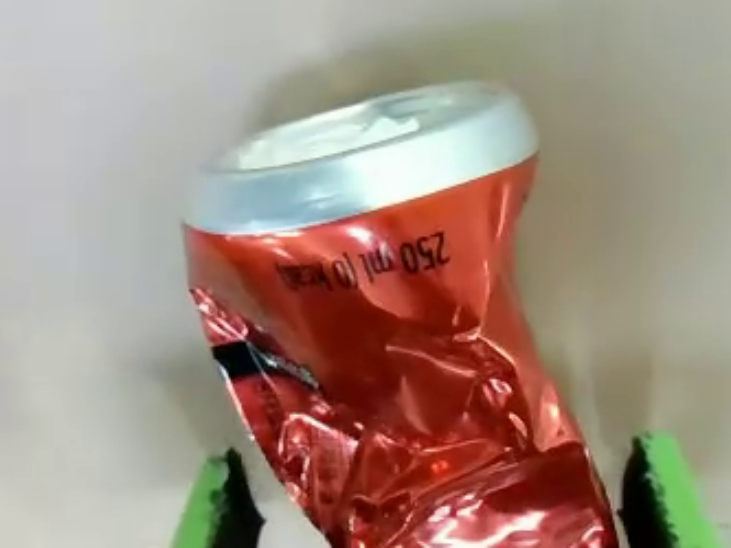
1. please estimate depth for the red can at (420, 426)
Roughly 4.4 in.
2. Does pixel (563, 53) appear deeper in the image than pixel (273, 481)?
No.
3. Please tell me the depth of pixel (675, 404) as seen from the camera.
Roughly 5.9 in.
4. Check whether the distance from the camera to pixel (148, 169) is below 3 in.
No.
5. Find the depth of pixel (187, 139).
Roughly 5.3 in.
6. Need depth of pixel (97, 99) from the camera.
Roughly 5.3 in.
7. Measure how far pixel (97, 99) and the red can at (420, 426) are from each other.
Roughly 3.1 in.
8. Let me check the distance from pixel (187, 139) to pixel (385, 325).
Roughly 2.1 in.
